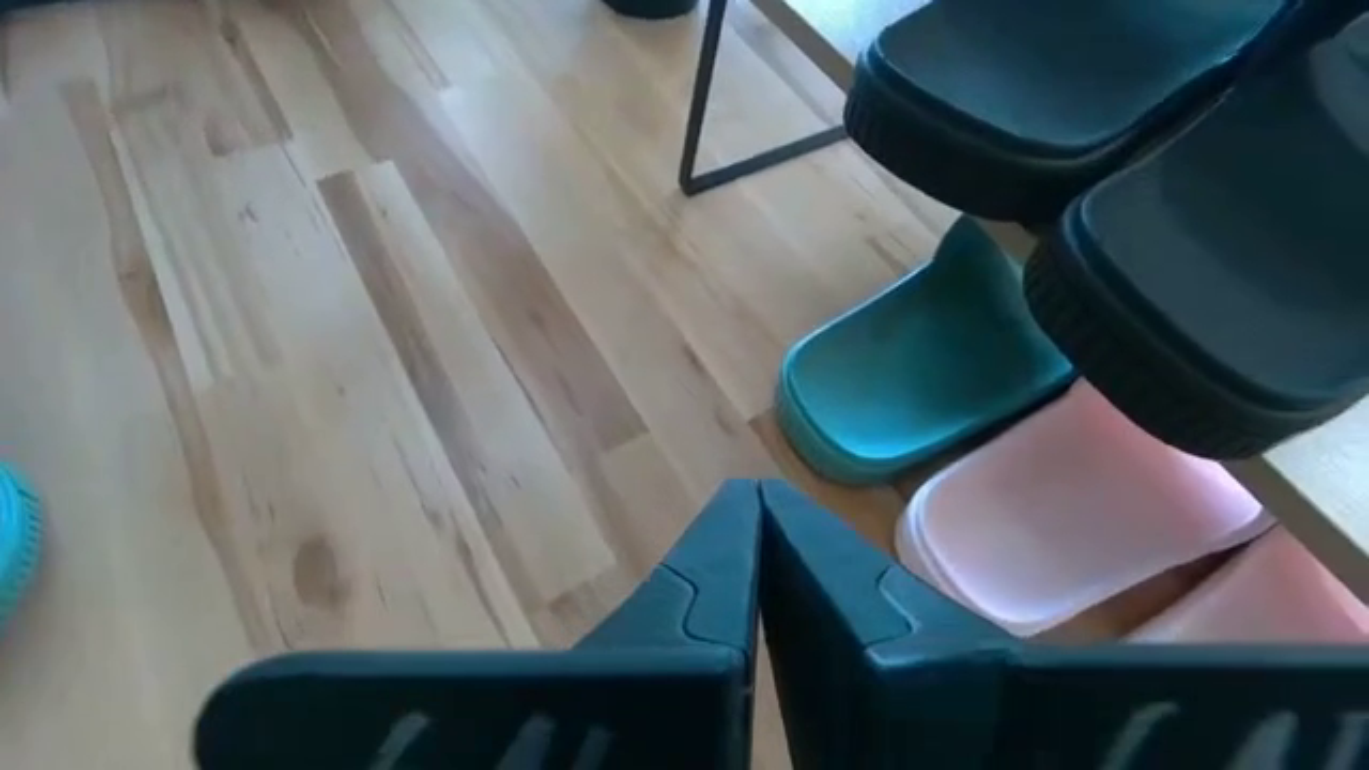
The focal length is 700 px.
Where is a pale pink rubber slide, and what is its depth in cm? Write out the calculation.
Location: (1072, 510)
Edge pixels: (1014, 427), (1120, 590)
Size in pixels = sqrt((1120 - 1014)**2 + (590 - 427)**2) = 194 px
Actual size ~ 8.4 cm
Distance from the camera = focal length * actual size / size in pixels = 700 * 8.4 / 194 = 30.3 cm
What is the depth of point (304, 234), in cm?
37.7
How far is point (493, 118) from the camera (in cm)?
44.4
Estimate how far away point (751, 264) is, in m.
0.405
